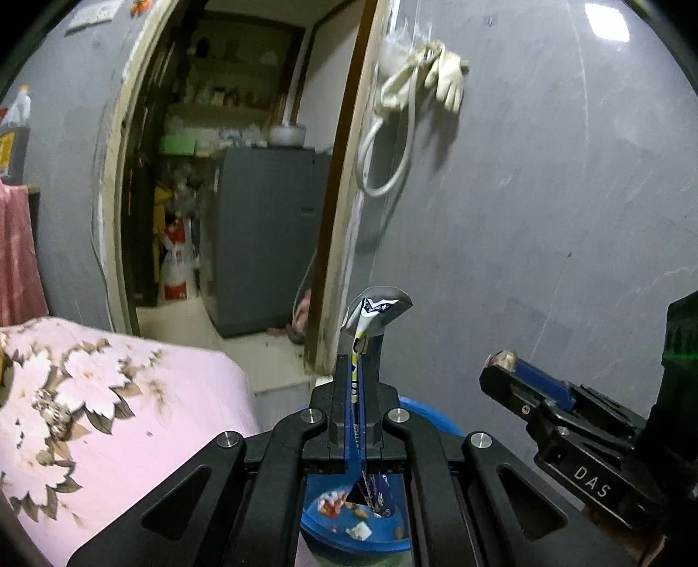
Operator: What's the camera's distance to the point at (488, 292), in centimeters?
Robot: 58.2
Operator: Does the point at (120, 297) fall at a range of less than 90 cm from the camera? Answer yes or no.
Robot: Yes.
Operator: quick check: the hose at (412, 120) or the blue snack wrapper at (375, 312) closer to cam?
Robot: blue snack wrapper
